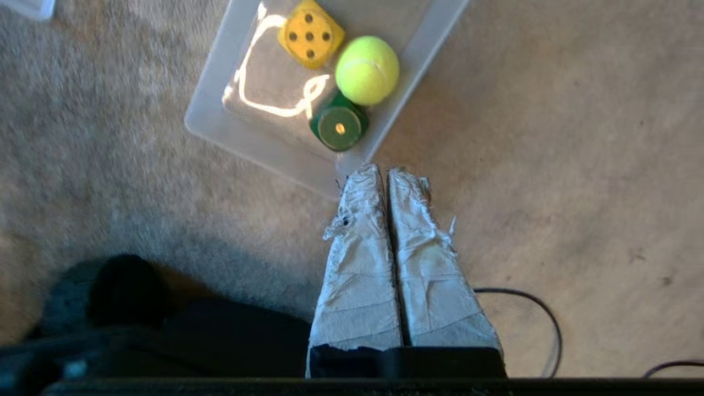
Find the true width of the tennis ball at (366, 70).
A: 10.0 cm B: 24.0 cm C: 15.5 cm D: 6.4 cm
=> D
Not the pixel distance, the real one: how far is the yellow die at (311, 34) from the green die at (338, 124)?
A: 8.9 cm B: 4.8 cm C: 2.6 cm D: 1.4 cm
=> A
